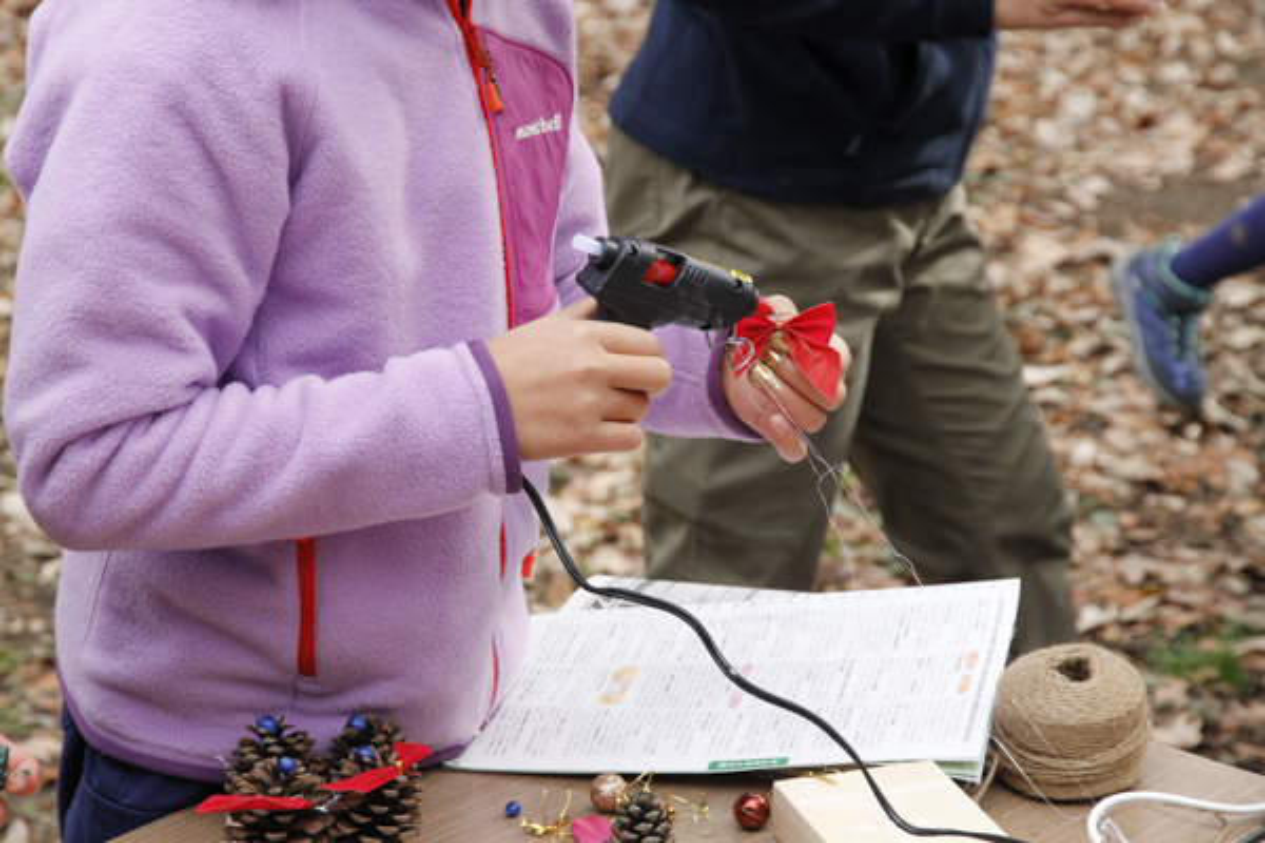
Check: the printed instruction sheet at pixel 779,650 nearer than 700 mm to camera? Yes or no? No.
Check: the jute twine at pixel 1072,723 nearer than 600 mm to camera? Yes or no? No.
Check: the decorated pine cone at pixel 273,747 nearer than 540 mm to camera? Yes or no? No.
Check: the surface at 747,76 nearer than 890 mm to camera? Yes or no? No.
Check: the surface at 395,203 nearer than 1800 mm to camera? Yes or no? Yes.
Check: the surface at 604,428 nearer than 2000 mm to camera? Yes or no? Yes.
